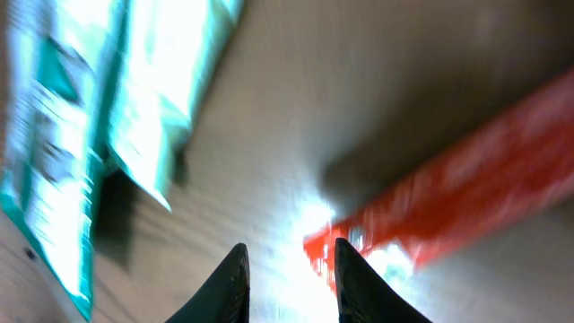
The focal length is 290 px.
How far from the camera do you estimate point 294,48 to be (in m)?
0.125

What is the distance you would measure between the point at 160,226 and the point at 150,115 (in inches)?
2.89

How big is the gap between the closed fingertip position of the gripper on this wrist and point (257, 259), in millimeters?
56

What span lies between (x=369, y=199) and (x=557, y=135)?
2.49 inches

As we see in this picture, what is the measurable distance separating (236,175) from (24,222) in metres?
0.170

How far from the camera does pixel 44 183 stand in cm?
15.8

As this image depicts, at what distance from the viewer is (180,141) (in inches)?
6.00

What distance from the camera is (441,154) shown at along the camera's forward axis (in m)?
0.108

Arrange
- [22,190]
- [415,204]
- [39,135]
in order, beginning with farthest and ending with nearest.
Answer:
[22,190]
[39,135]
[415,204]

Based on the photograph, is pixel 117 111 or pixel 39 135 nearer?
pixel 117 111

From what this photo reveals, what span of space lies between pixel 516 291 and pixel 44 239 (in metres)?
0.236

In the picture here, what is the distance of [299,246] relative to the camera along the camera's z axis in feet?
0.449

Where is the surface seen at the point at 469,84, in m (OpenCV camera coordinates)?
(0.065, -0.027, 0.102)

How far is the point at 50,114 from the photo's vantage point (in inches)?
5.65

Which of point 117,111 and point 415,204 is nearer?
point 415,204

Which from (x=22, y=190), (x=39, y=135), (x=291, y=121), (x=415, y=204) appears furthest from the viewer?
(x=22, y=190)

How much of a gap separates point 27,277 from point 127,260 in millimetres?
132

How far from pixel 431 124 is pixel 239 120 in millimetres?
84

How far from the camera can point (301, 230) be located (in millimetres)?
135

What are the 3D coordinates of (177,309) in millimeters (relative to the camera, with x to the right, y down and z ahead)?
(-65, 90, 176)

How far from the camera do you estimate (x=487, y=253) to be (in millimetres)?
106

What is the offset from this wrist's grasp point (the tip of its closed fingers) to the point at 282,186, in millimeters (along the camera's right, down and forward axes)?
(-1, -23, 42)

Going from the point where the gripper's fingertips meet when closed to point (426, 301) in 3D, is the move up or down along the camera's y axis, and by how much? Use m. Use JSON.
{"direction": "down", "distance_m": 0.023}

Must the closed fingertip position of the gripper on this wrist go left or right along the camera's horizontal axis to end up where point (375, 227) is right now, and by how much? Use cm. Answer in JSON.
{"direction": "right", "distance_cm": 3.7}

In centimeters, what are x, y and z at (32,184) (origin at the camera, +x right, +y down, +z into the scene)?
(-15.2, 1.5, 17.4)

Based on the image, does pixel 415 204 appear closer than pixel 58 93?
Yes

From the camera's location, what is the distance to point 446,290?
0.373ft
